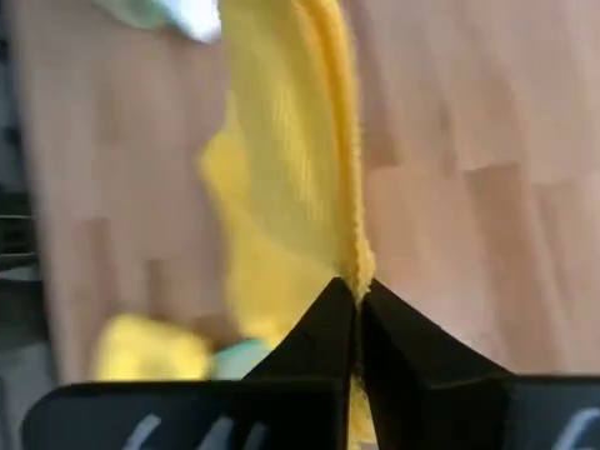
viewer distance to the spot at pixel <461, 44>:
30.4 cm.
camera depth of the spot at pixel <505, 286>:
28.8 cm.
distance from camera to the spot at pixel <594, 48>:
27.0 cm.
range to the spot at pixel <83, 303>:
44.4 cm.
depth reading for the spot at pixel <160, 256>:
40.7 cm.
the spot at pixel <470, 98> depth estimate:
30.1 cm.
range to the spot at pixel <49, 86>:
47.2 cm.
